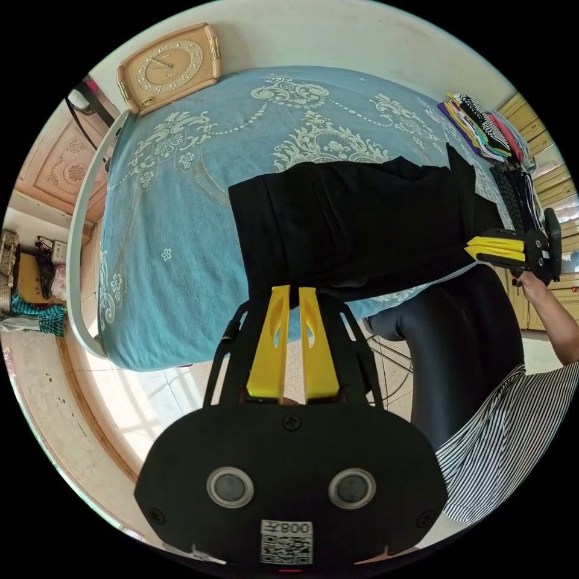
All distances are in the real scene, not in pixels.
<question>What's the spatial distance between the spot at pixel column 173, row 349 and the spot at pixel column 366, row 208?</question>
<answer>36.2 centimetres</answer>
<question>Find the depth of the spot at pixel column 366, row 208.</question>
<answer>22.1 centimetres</answer>
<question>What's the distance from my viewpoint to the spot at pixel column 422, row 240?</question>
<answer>22.2 centimetres</answer>
